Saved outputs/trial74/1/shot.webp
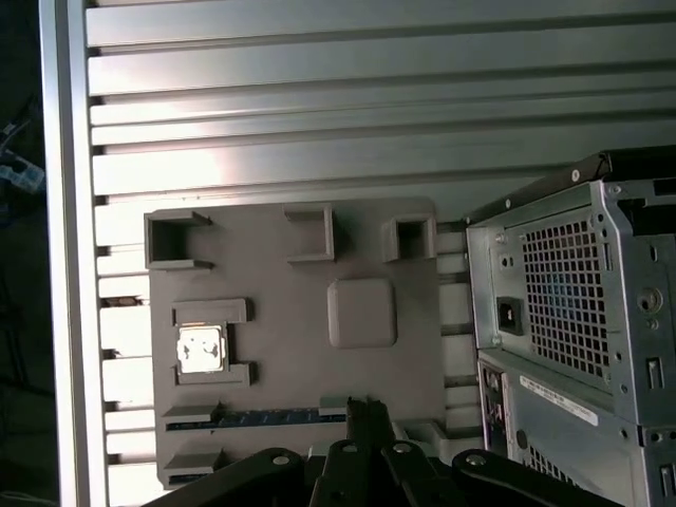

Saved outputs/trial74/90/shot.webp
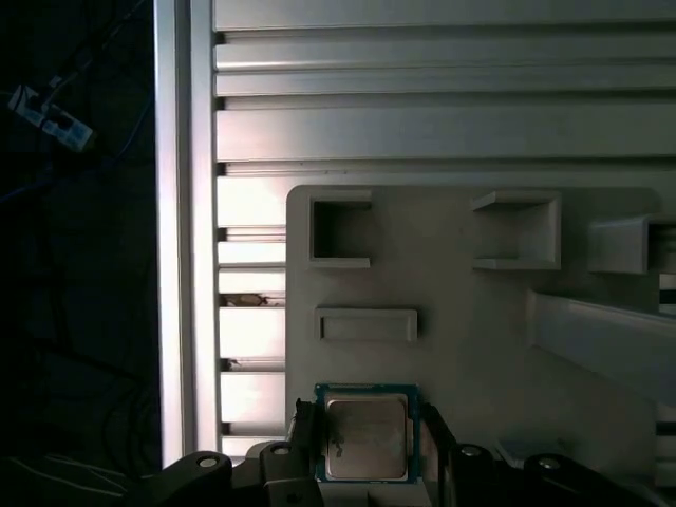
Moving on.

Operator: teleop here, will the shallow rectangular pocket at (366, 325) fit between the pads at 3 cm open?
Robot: yes
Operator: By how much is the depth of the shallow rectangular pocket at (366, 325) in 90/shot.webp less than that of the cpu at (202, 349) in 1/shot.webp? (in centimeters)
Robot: 6.4 cm
